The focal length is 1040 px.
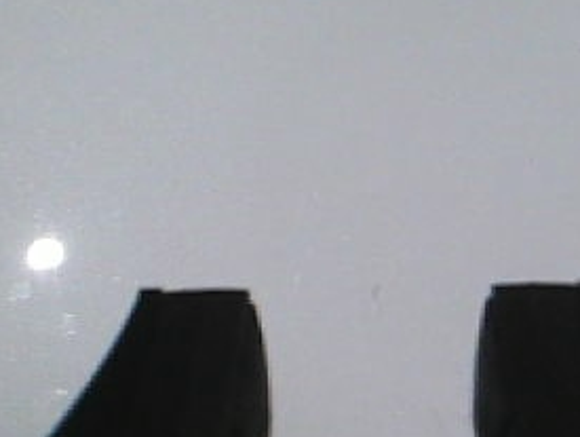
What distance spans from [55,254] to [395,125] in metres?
0.164

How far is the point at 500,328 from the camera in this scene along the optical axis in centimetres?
10.7

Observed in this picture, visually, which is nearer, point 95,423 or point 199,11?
point 95,423

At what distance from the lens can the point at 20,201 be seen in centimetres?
45.0

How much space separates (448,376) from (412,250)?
2.30 inches

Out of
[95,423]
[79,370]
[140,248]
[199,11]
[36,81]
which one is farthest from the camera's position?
[199,11]

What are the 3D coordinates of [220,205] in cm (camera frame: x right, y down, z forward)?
(-3.0, -0.6, 45.5)

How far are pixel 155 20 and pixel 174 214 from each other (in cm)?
11.9

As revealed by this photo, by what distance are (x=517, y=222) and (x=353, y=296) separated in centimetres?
8.5

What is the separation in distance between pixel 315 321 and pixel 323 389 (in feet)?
0.093

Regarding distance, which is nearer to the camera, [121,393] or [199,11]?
[121,393]

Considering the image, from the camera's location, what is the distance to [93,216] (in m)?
0.448

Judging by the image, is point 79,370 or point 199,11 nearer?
point 79,370

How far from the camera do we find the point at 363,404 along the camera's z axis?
40.8 centimetres

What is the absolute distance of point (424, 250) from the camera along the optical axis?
449 millimetres

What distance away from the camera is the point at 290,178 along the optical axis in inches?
18.33

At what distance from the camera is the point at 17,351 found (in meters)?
0.411

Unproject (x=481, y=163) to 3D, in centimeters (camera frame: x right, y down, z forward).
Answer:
(8.9, -2.5, 47.8)

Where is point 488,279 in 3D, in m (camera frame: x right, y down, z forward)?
(0.084, 0.026, 0.442)

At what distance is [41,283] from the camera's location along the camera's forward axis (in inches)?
16.87

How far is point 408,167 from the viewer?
47.3cm

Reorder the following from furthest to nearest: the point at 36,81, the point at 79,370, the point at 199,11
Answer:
1. the point at 199,11
2. the point at 36,81
3. the point at 79,370

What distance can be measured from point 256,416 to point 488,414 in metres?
0.025
